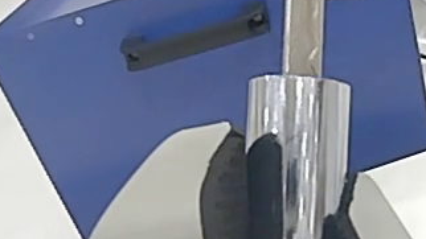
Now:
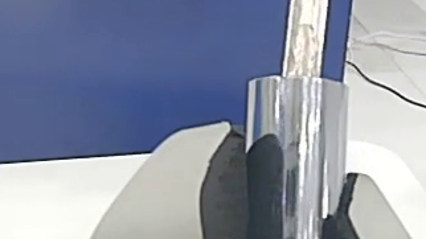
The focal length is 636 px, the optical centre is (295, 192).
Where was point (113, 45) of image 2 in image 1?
[188, 115]
